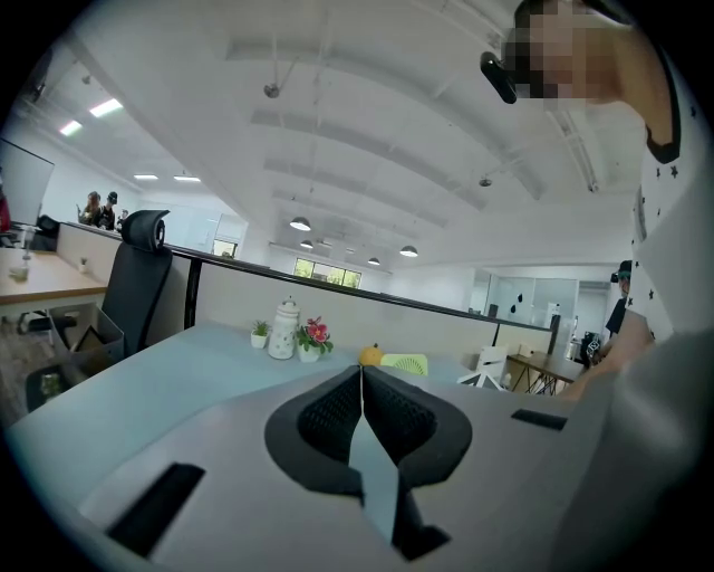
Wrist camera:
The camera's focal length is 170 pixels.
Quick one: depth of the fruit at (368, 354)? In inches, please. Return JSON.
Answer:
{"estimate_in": 22.3}
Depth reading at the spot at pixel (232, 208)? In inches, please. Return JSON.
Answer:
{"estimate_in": 119.6}
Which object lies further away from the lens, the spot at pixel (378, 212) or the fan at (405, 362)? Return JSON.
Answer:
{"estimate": "spot at pixel (378, 212)"}
